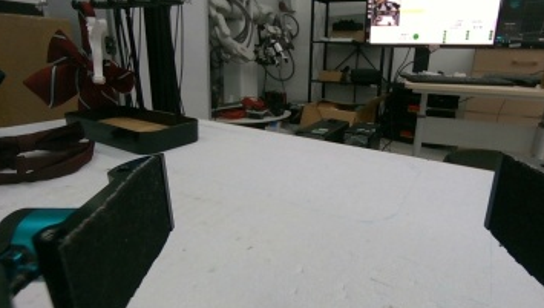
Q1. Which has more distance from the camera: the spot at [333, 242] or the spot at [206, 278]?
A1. spot at [333, 242]

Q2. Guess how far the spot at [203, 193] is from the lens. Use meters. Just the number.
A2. 0.318

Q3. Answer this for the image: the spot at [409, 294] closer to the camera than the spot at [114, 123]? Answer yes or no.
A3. Yes

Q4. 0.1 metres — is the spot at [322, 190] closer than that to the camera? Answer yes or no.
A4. No

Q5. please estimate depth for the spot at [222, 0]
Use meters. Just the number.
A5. 2.744

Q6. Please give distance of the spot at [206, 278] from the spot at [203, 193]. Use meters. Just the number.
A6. 0.123

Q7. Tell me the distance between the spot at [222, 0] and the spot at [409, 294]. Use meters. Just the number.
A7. 2.925

